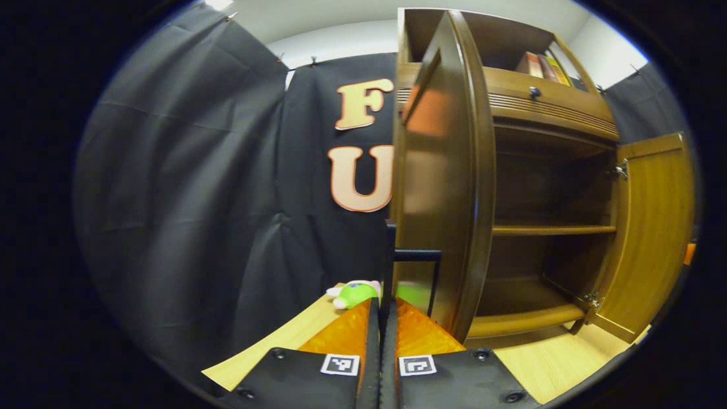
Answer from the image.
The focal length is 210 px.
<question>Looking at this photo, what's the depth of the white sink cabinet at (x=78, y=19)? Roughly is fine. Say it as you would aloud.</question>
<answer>White sink cabinet not visible</answer>
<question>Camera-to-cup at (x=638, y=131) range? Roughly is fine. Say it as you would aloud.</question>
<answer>Not found</answer>
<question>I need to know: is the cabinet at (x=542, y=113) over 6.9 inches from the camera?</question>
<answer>Yes</answer>
